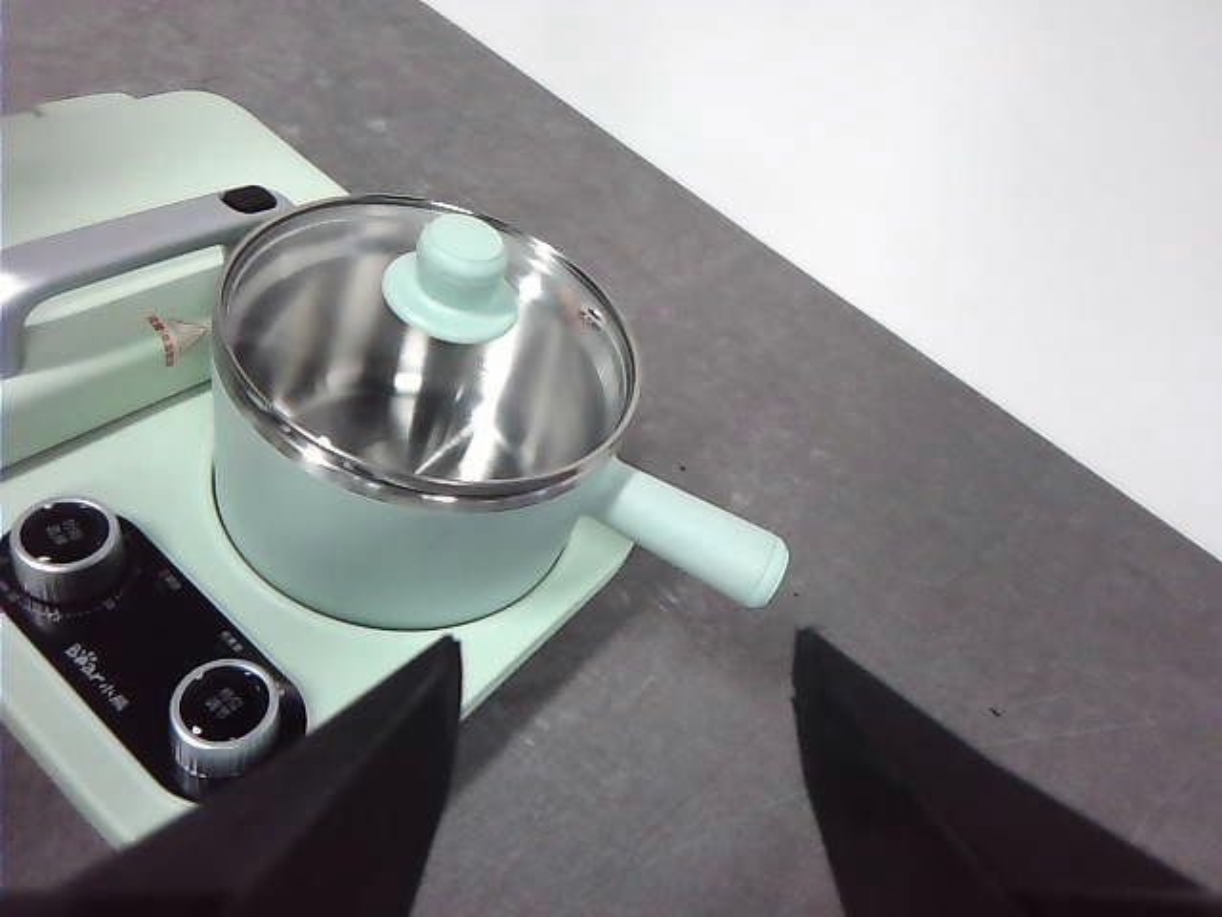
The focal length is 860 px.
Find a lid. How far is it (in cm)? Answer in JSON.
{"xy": [478, 390], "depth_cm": 35.7}
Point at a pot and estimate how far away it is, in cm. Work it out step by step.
Location: (384, 325)
Edge pixels: (480, 217), (505, 604)
Size in pixels = √((505 − 480)² + (604 − 217)²) = 388 px
True size ≈ 15.3 cm
Distance from the camera = focal length × true size ÷ size in pixels = 860 × 15.3 ÷ 388 = 33.9 cm
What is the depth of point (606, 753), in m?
0.394
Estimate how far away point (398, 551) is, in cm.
30.1
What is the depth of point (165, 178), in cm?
41.2
